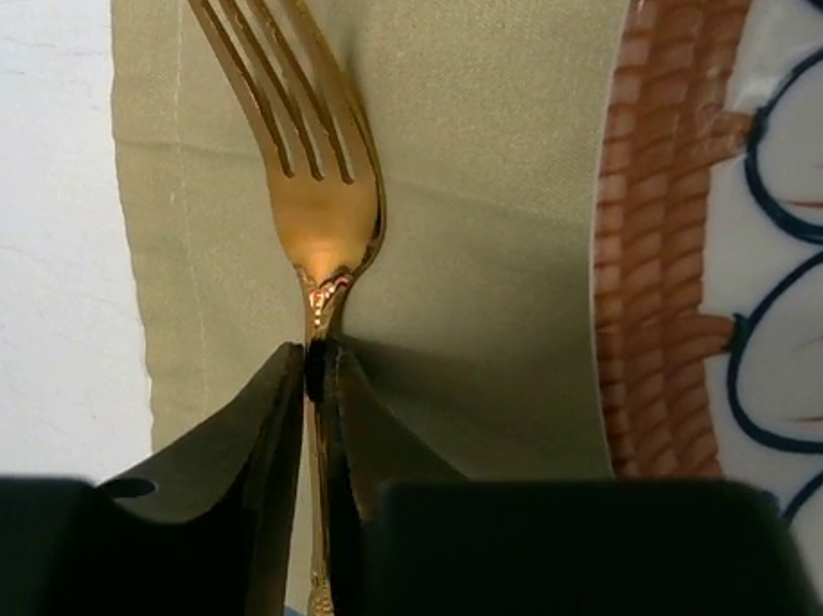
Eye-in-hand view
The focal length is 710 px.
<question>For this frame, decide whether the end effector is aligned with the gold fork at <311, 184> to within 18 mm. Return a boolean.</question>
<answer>False</answer>
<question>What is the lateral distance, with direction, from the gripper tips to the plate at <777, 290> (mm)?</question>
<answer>For the fingers to line up with the plate at <777, 290>, the hand should shift 53 mm right.</answer>
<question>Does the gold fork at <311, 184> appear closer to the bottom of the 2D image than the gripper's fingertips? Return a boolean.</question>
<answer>False.</answer>
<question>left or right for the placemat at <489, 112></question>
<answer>To line up with the placemat at <489, 112>, the gripper must shift right.</answer>
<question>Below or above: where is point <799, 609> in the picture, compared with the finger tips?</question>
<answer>Point <799, 609> appears below the finger tips in the picture.</answer>
